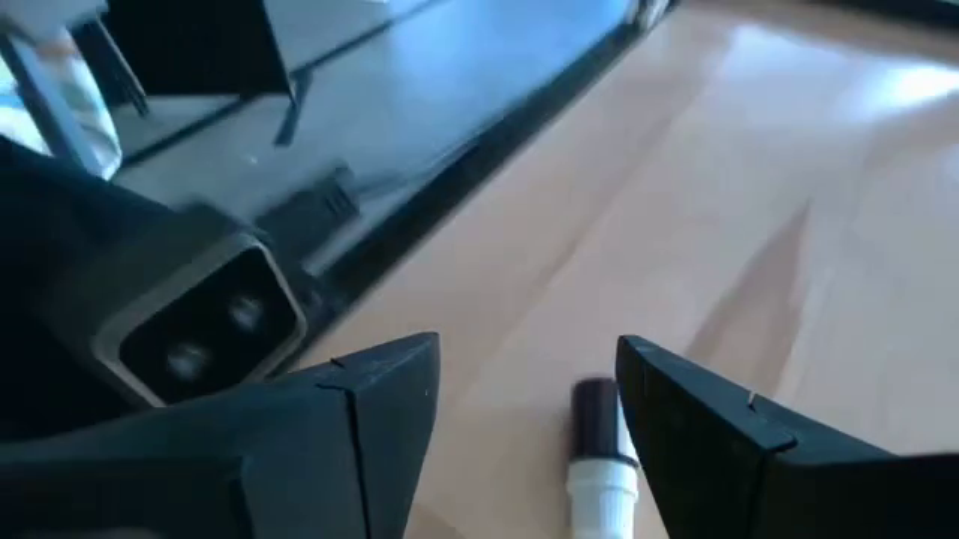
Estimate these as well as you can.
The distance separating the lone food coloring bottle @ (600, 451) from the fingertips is 42 mm.
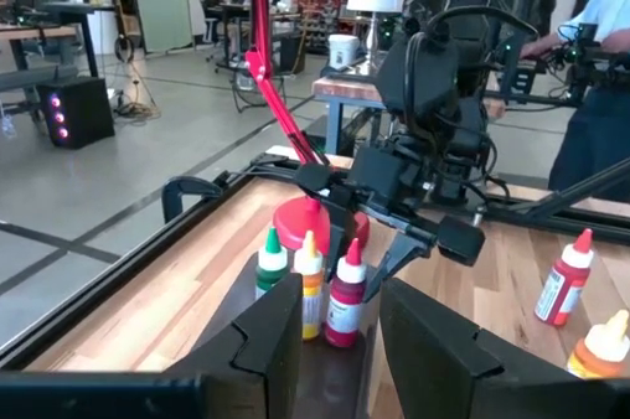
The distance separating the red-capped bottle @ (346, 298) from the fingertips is 280 mm.
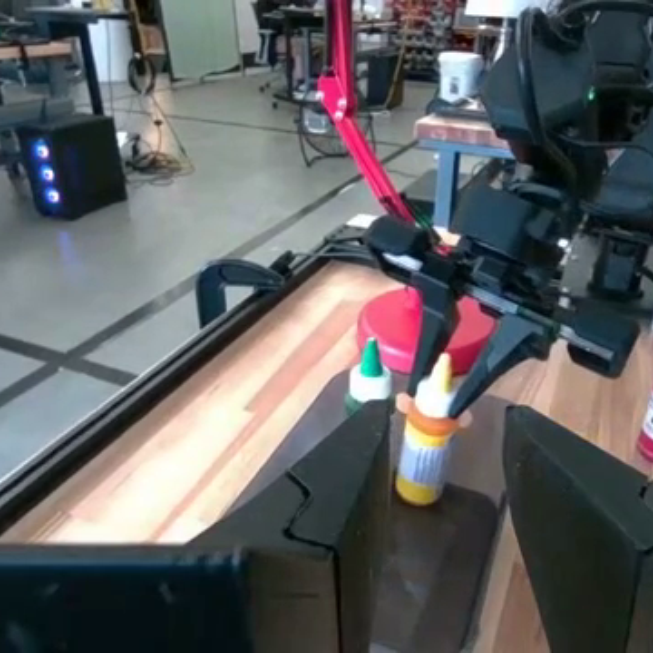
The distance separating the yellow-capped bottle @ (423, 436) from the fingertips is 287 mm.
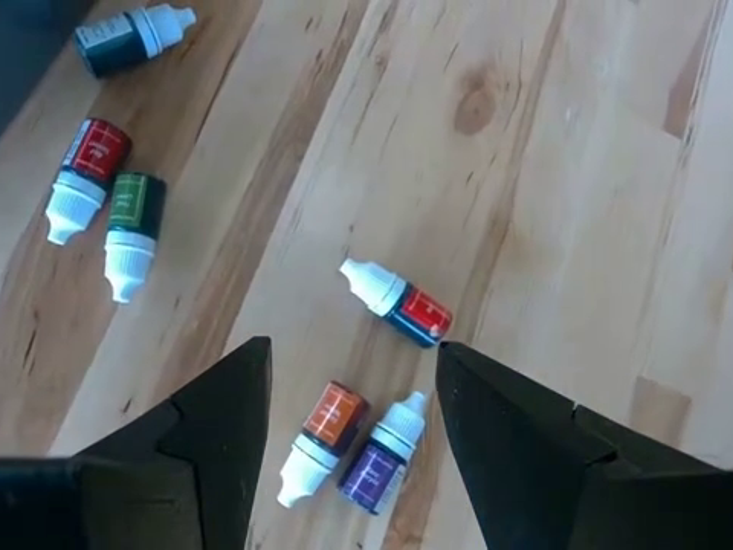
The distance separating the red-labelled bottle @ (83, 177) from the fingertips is 133 mm.
